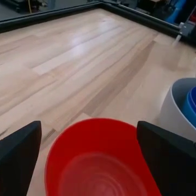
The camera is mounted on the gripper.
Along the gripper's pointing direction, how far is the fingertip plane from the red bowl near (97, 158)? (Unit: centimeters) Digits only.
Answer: 6.6
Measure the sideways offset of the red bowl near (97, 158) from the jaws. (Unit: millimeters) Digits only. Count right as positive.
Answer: 16
